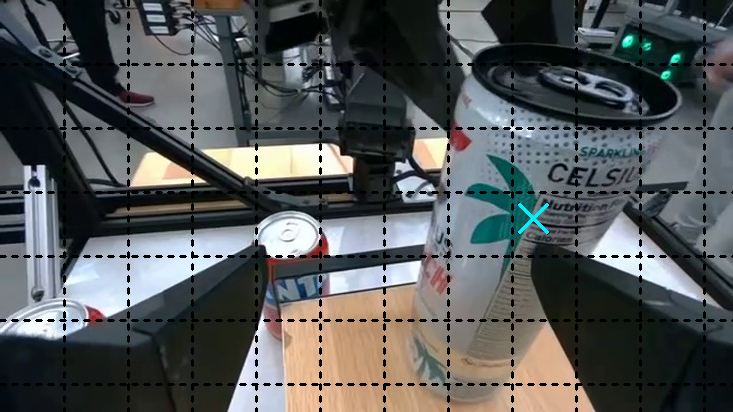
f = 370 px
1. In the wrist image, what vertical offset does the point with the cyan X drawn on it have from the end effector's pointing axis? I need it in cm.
up: 1.4 cm
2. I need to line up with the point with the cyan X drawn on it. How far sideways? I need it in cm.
right: 3.8 cm
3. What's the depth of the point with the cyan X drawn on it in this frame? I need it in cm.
10.7 cm
